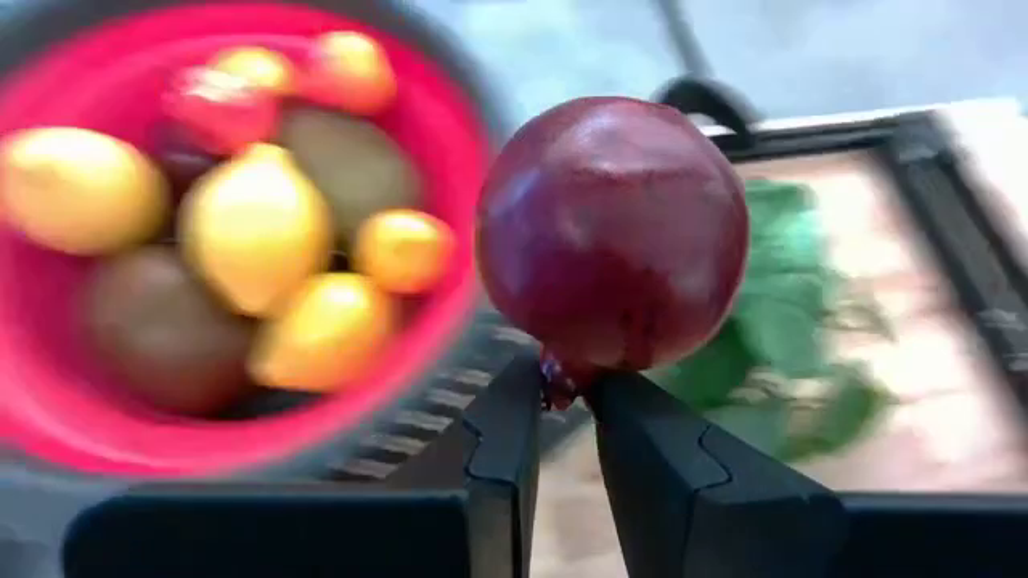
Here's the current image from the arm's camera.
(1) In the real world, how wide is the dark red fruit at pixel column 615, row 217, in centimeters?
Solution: 4.3 cm
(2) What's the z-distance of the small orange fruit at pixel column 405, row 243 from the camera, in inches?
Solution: 7.5 in
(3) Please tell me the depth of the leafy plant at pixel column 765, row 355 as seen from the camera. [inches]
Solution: 10.0 in
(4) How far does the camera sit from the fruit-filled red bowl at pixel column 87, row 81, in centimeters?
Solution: 19.4 cm
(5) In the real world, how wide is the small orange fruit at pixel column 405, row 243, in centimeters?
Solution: 3.7 cm
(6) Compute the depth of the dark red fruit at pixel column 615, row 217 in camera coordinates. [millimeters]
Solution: 73 mm
